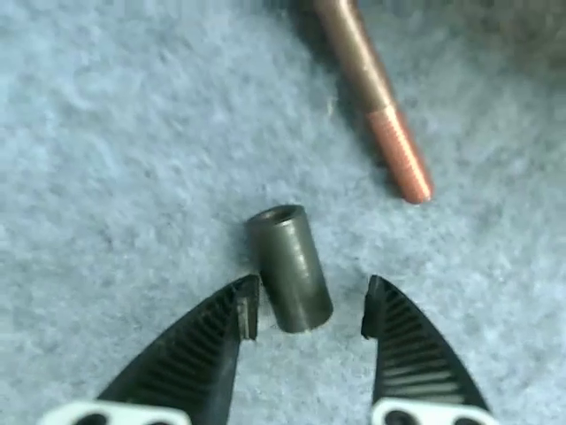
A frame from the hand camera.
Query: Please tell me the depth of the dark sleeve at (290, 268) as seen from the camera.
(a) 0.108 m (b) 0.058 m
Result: a
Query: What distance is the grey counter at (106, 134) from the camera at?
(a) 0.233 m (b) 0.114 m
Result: b
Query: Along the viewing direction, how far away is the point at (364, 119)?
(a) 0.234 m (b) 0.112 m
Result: b
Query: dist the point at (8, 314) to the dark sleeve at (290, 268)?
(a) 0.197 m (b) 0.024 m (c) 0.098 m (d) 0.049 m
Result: c
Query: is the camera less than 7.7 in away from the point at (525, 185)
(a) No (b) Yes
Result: b
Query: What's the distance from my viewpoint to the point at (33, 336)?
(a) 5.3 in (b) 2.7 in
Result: a
